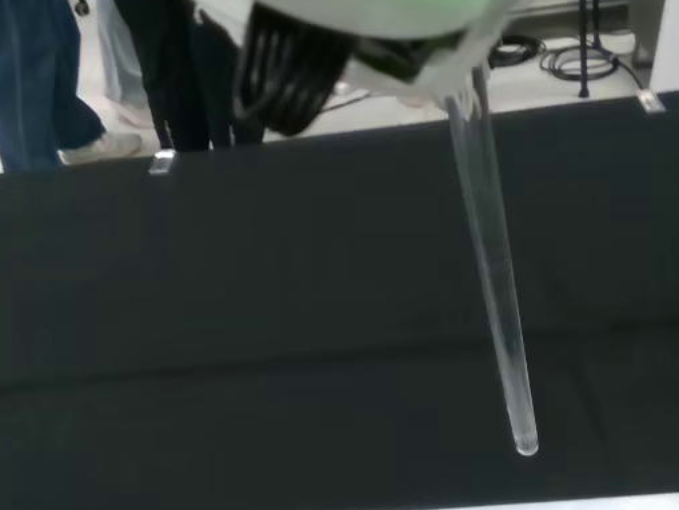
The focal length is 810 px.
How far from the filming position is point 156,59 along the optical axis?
1.851m

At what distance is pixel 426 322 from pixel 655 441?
7.03 inches

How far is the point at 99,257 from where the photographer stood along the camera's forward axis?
2.385 ft

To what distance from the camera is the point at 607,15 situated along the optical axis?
2643 mm

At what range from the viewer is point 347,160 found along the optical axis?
80.4 cm

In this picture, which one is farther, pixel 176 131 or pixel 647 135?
pixel 176 131

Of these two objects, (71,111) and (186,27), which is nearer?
(186,27)

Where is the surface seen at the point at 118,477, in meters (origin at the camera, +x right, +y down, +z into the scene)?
(-0.139, 0.140, 0.517)

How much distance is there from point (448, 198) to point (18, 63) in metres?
1.703

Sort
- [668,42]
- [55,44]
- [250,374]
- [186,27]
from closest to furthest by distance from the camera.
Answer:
1. [250,374]
2. [668,42]
3. [186,27]
4. [55,44]

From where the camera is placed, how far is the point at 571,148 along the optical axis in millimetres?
763

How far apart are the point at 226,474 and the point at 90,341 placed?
18.9 cm

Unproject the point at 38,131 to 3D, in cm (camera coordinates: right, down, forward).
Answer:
(-81.1, -33.3, 223.3)

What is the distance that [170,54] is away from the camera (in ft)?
6.041

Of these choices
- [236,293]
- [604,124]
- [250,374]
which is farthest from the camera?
[604,124]

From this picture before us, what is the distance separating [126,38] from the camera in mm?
2459

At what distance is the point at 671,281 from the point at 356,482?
0.918ft

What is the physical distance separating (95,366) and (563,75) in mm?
2142

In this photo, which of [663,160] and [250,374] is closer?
[250,374]

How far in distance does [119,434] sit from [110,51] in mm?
2124

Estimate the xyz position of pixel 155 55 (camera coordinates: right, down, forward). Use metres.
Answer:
(-0.411, -0.447, 1.844)

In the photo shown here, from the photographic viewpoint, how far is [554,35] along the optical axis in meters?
2.754

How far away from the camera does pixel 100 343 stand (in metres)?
0.627
